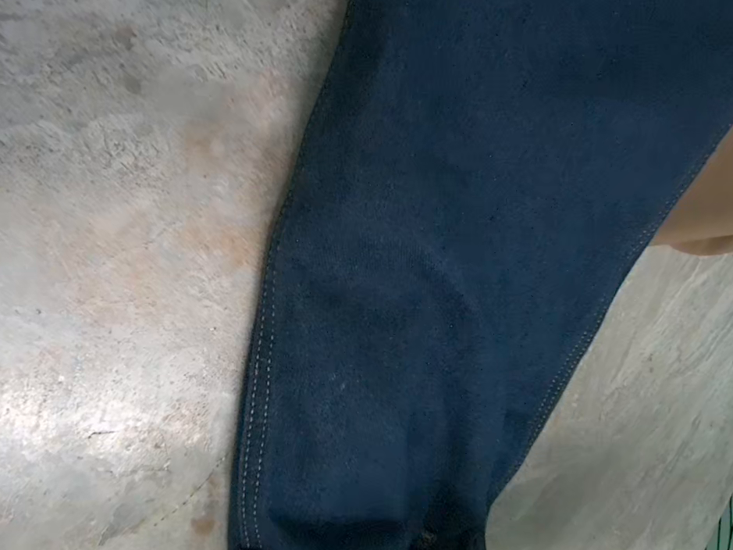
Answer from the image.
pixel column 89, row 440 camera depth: 19.2 cm.
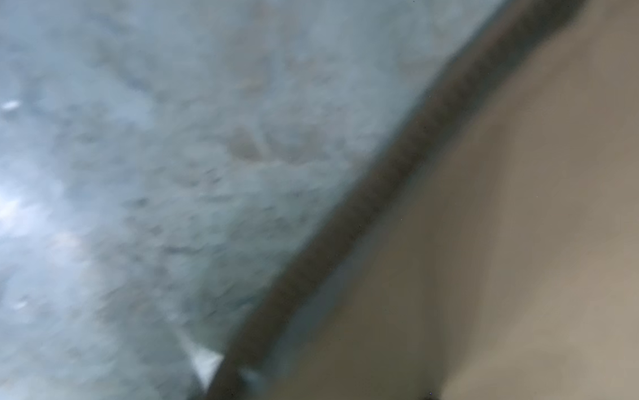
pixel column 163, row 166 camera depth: 7.2 cm.
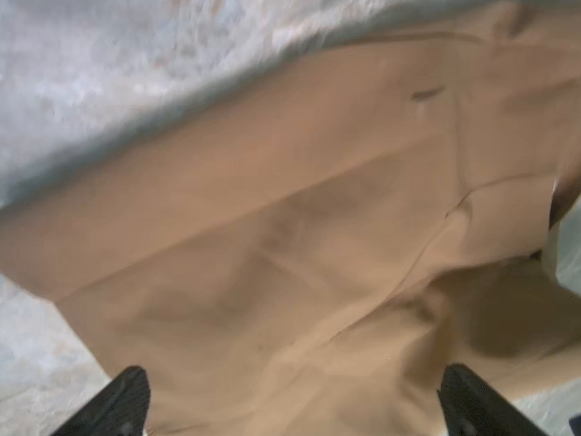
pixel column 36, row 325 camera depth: 21.6 cm.
